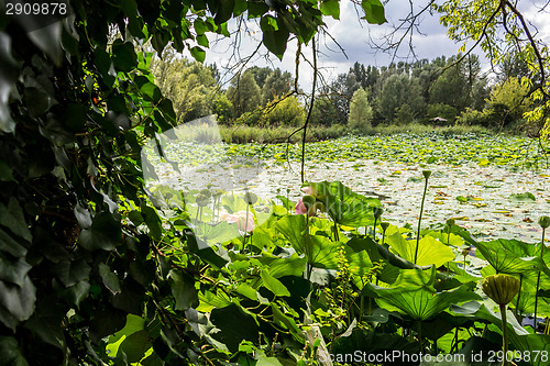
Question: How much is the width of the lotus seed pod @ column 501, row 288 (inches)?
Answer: 4 in

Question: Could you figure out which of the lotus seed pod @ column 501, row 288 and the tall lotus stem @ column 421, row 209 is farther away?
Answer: The tall lotus stem

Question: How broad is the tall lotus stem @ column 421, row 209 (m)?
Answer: 0.01 m

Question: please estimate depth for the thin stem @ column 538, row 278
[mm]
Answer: 1414 mm

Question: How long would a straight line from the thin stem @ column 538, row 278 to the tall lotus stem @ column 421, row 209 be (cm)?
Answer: 48 cm

